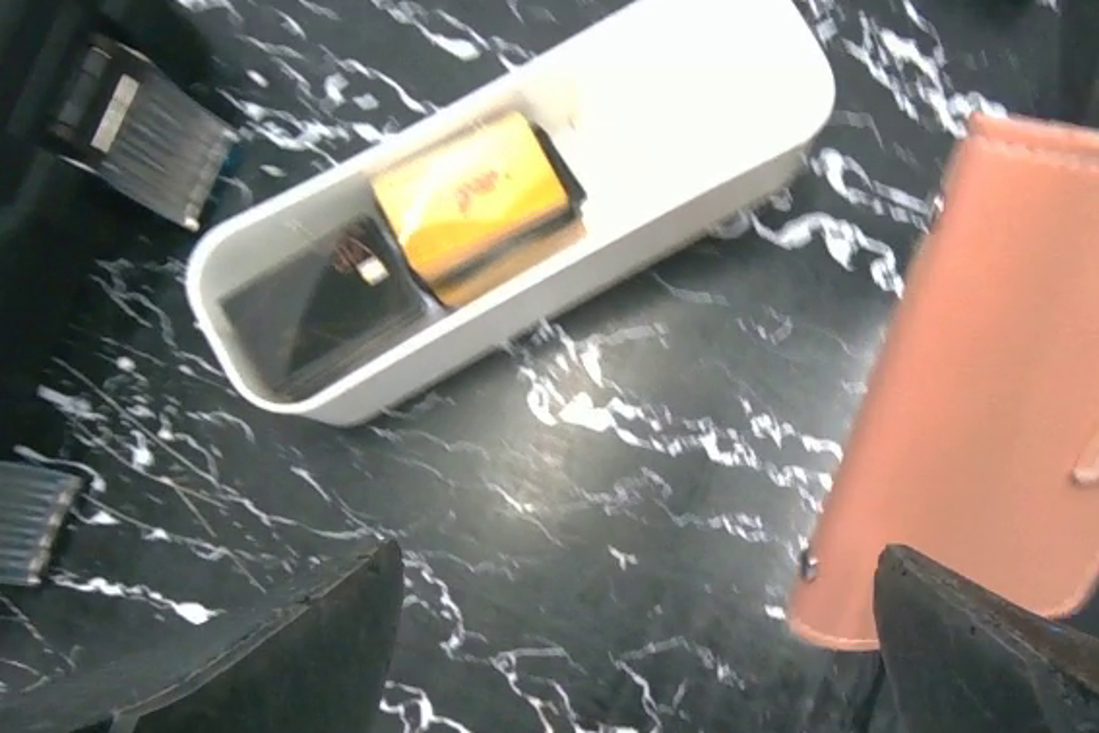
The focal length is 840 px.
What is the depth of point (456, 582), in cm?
47.9
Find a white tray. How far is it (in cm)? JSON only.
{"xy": [681, 97], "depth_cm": 49.3}
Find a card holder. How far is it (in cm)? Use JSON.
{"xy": [1057, 382], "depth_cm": 14.4}
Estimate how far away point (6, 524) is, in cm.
44.4
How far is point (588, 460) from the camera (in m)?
0.485
